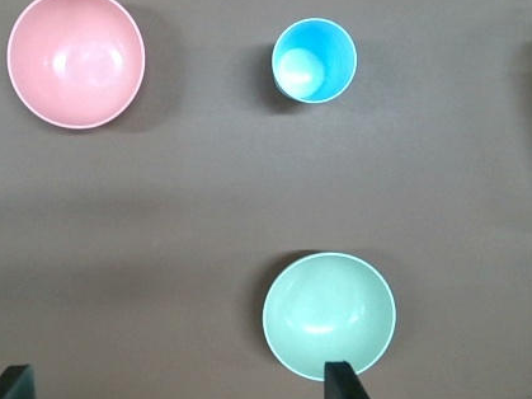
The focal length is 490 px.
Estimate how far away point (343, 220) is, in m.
0.54
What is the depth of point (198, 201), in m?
0.54
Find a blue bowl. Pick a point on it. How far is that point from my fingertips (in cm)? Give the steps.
Where the fingertips would meet: at (181, 369), depth ~ 16.4 cm
Blue bowl: at (314, 54), depth ~ 51.7 cm
Ahead = object depth - fingertip depth = 51.7 - 16.4 = 35.3 cm
Right of the fingertips ~ 11.6 cm
Down from the fingertips ~ -20.3 cm
Total distance = sqrt(ahead**2 + right**2 + down**2) = sqrt(35.3**2 + 11.6**2 + (-20.3)**2) = 42.3 cm
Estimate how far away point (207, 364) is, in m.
0.56
